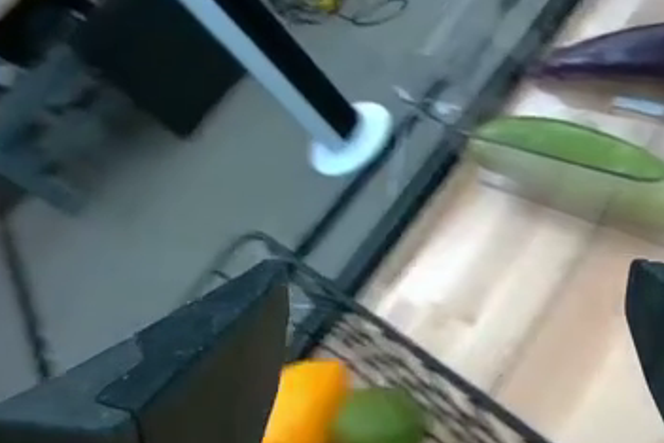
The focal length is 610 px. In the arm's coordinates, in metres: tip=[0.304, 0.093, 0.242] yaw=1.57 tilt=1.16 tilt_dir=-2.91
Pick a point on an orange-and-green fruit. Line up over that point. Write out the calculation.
Orange-and-green fruit: at (328, 411)
Where the gripper would land: below the picture
Offset right in the picture ≈ -0.180 m
Offset up in the picture ≈ 0.089 m
Picture right, in the arm's axes = (cos(yaw), sin(yaw)) = (cos(1.57), sin(1.57)) = (0.001, 1.000)
Picture up, in the arm's axes = (-sin(yaw), cos(yaw)) = (-1.000, 0.001)
Move = offset right · picture right + offset up · picture up = -0.180 · (0.001, 1.000) + 0.089 · (-1.000, 0.001) = (-0.089, -0.180) m
Target = tip + move = (0.304, 0.093) + (-0.089, -0.180) = (0.215, -0.087) m
Length of the move = √((-0.089)² + (-0.180)²) = 0.201 m
Lined up already (within 0.02 m)? 0.201 ≥ 0.02, so no
